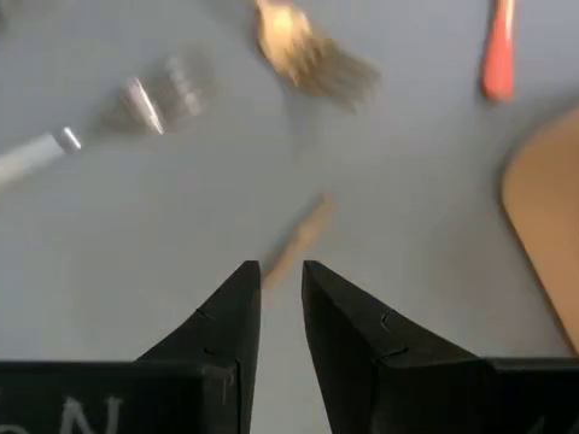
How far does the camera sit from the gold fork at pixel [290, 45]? 18.5 centimeters
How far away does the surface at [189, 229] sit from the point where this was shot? 18.4 centimeters
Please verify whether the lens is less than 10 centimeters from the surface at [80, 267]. no
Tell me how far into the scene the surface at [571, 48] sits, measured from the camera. 22.4 centimeters
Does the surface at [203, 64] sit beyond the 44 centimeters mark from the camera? no
